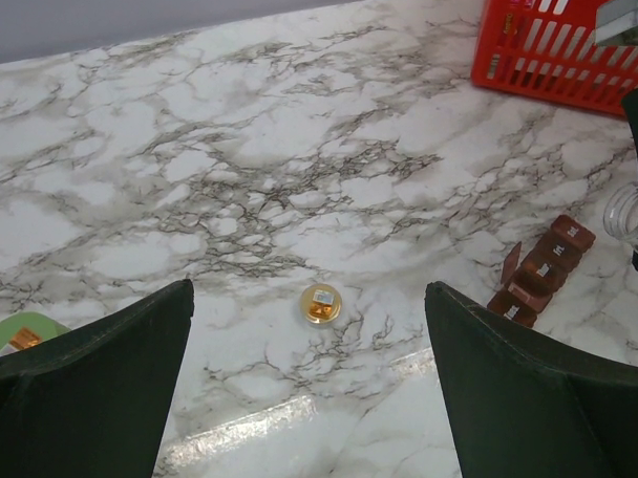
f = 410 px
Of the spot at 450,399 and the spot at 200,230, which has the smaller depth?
the spot at 450,399
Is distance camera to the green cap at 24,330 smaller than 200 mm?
no
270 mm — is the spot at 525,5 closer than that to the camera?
no
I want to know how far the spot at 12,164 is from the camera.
approx. 474 mm
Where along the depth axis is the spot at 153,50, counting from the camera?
approx. 575 mm
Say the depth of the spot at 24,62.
approx. 562 mm
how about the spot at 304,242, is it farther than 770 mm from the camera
no
